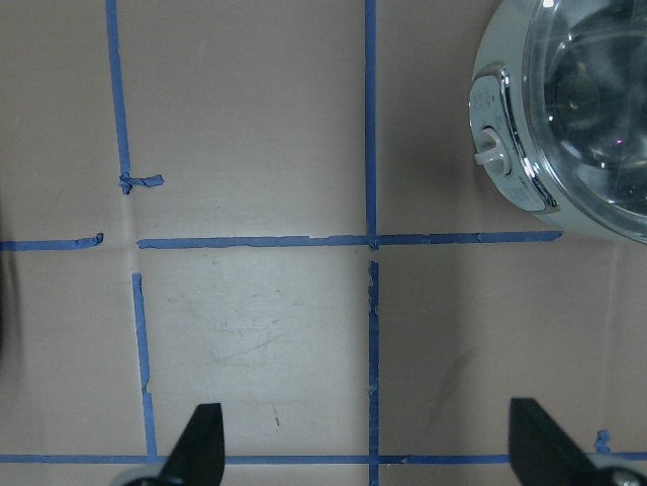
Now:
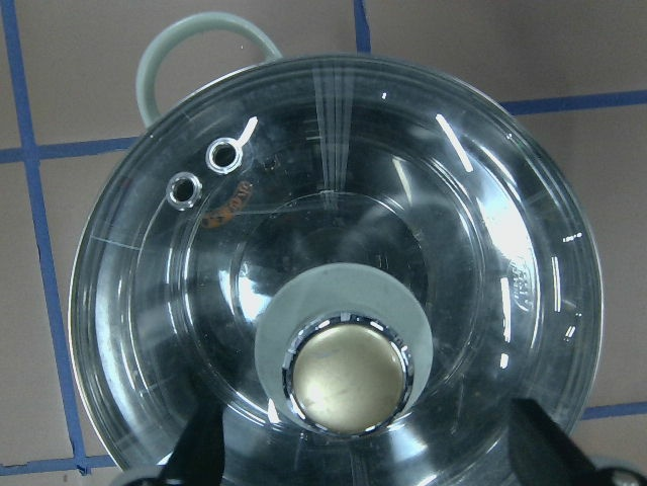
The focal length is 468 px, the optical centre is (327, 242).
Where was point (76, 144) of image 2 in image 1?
out of view
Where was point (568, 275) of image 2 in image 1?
out of view
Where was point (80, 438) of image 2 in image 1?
[374, 219]
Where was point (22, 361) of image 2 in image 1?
[338, 152]
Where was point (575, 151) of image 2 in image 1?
out of view
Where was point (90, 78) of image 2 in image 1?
out of view
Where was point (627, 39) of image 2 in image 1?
out of view
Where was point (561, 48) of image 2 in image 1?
out of view
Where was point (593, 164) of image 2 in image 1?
out of view
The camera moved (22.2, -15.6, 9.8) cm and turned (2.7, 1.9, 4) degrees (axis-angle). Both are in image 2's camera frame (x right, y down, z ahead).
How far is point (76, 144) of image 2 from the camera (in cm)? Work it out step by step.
In image 1: out of view, so can't triangulate
Depth by eye ~ 33.4 cm
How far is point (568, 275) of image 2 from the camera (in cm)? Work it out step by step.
In image 1: out of view, so can't triangulate
Depth by eye ~ 21.8 cm
